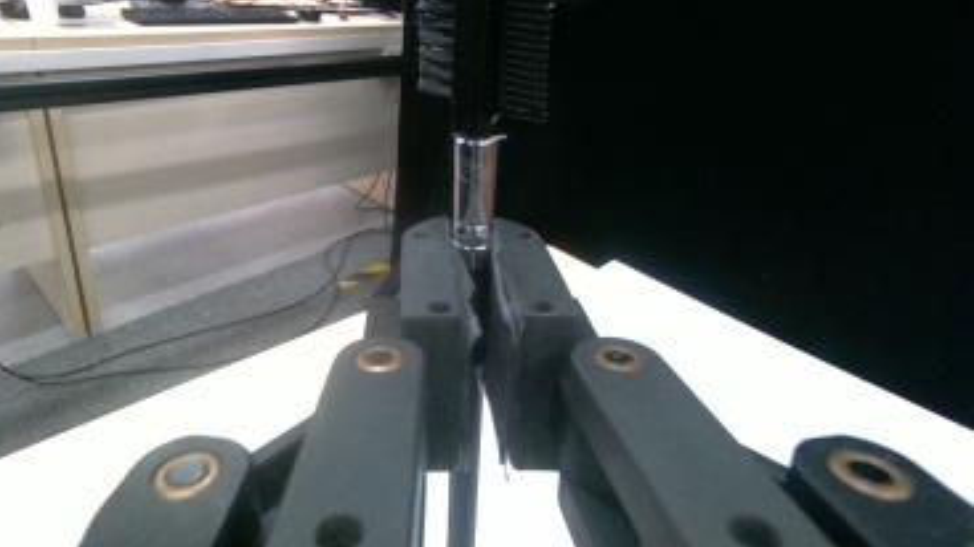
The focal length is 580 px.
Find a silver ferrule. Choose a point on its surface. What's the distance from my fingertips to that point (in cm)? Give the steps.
Where the fingertips would meet: pixel (461, 269), depth ≈ 11.4 cm
Silver ferrule: pixel (476, 150), depth ≈ 9.1 cm
Forward = object depth - fingertip depth = 9.1 - 11.4 = -2.3 cm
Right of the fingertips ≈ 0.0 cm
Down from the fingertips ≈ -2.0 cm
Total distance = √(forward² + right² + down²) = √((-2.3)² + 0.0² + (-2.0)²) = 3.0 cm
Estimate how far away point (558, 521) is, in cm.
35.0
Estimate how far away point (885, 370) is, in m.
0.97
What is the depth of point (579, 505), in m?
0.07
